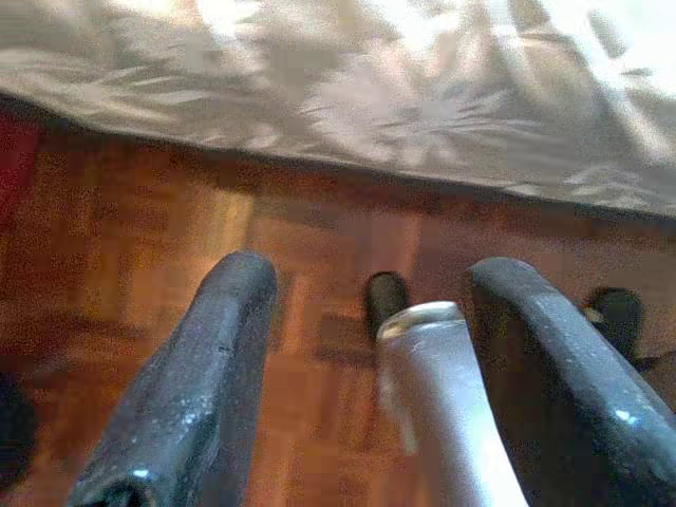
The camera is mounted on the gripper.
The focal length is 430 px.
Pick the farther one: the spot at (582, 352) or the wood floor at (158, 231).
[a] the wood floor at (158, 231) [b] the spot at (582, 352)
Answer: a
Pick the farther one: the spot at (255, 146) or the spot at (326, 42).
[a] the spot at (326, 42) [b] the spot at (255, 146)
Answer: b
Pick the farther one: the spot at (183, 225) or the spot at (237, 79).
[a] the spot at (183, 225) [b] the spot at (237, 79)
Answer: a
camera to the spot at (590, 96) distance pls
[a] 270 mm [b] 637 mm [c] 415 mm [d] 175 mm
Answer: a
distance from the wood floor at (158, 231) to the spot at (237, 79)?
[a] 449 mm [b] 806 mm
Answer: a
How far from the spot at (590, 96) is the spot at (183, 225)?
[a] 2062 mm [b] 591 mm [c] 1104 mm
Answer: b
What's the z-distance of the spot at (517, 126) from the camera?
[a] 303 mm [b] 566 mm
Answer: a
